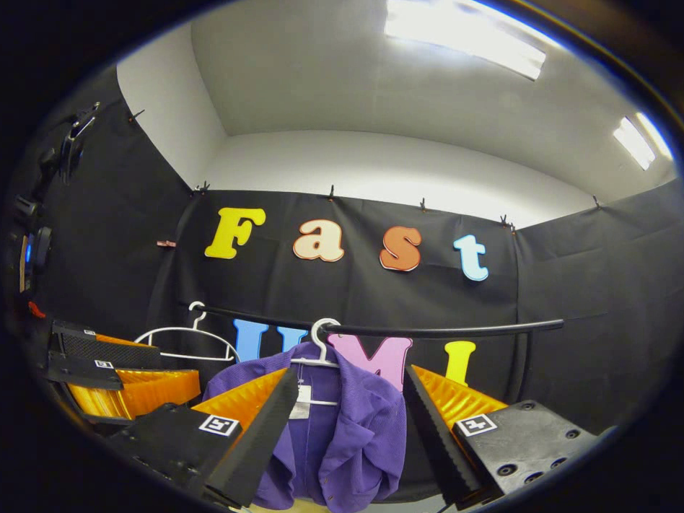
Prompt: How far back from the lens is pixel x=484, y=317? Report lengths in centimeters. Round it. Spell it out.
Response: ninety centimetres

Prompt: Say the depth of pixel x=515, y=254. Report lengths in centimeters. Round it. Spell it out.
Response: one hundred seven centimetres

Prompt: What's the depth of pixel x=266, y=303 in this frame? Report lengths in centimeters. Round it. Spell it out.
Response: ninety centimetres

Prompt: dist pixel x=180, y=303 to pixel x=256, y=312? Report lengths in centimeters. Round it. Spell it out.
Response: forty centimetres

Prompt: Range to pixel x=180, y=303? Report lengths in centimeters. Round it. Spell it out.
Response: eighty-five centimetres

